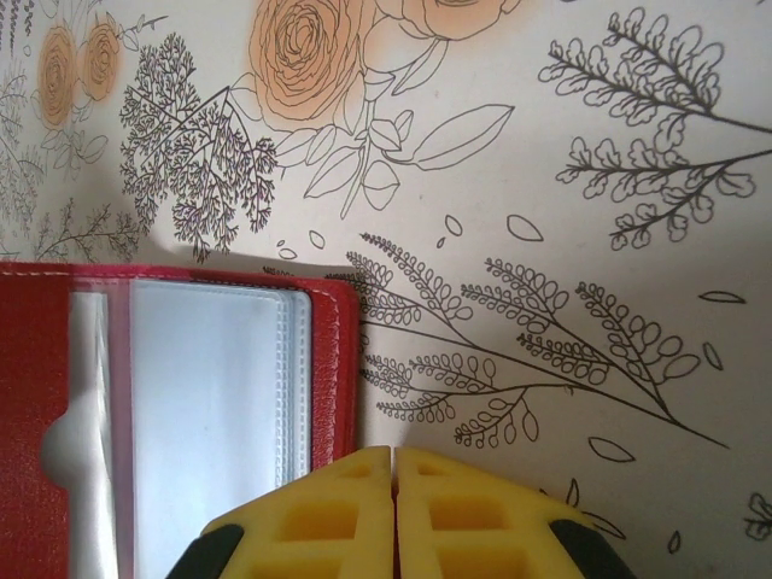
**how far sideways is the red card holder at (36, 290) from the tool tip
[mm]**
Left by 101 millimetres

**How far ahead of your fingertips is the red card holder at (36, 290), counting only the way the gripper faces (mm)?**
Roughly 51 millimetres

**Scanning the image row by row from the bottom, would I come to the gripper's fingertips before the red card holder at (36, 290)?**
Yep

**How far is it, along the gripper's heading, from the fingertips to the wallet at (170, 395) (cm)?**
Roughly 3.0 centimetres

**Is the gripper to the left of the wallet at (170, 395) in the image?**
Nope

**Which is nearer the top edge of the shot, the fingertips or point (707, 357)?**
Point (707, 357)

